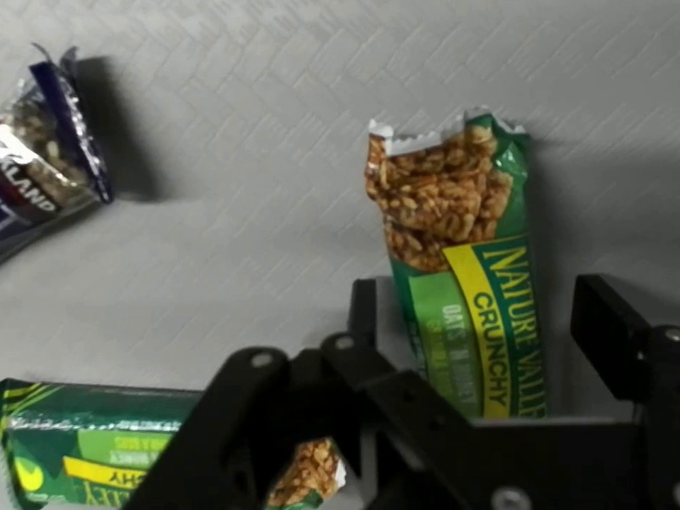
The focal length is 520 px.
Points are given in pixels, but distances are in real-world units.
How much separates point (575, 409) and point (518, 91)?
11.2cm

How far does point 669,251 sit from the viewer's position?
15.5cm

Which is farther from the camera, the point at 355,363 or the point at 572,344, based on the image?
the point at 572,344

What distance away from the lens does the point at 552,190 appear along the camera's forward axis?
15.5cm

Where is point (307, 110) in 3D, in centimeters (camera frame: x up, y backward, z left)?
(4.4, -16.0, 1.0)

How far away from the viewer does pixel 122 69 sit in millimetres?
166

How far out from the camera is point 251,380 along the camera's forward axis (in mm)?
108

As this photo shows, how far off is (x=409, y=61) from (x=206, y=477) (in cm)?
12.1

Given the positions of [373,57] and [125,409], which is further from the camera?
[125,409]

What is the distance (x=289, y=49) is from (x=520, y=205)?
8.2cm

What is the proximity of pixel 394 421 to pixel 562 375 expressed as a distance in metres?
0.112

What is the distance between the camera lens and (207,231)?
179 mm

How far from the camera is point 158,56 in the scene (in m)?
0.162

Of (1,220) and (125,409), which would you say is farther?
(125,409)

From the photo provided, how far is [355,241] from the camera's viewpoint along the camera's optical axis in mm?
171

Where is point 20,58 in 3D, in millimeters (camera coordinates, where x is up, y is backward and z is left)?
(62, -170, 99)

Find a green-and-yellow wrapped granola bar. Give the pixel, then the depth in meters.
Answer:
(465, 282), 0.144 meters

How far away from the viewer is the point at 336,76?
155mm
